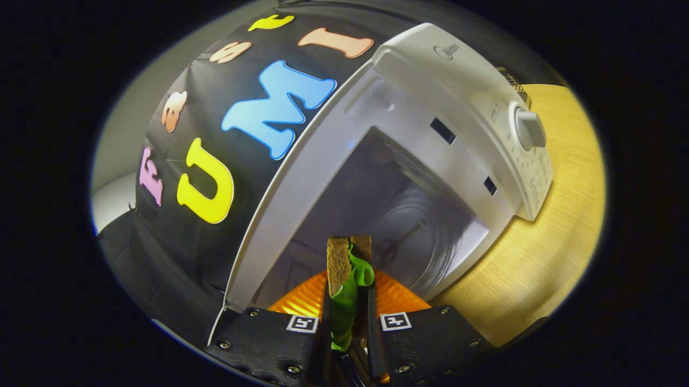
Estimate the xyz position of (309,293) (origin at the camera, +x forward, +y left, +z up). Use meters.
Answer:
(0.096, 0.026, -0.068)

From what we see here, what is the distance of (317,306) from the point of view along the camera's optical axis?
0.082m

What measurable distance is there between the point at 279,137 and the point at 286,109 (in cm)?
10.9

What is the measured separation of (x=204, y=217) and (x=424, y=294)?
77.2 cm

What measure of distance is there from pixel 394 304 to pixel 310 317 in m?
0.047

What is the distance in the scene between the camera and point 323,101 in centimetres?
46.2

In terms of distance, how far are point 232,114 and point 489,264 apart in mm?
781

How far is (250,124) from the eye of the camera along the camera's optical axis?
0.464 meters

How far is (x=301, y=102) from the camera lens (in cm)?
45.7

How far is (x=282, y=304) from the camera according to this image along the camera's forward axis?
0.079 m

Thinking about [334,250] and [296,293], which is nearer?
[296,293]

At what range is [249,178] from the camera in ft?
1.703

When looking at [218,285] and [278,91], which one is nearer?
[278,91]

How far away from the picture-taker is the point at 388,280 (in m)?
0.112

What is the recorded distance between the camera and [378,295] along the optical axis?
0.306ft

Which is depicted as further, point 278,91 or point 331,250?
point 278,91

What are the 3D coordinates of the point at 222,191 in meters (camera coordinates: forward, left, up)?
(0.520, 0.460, 0.040)

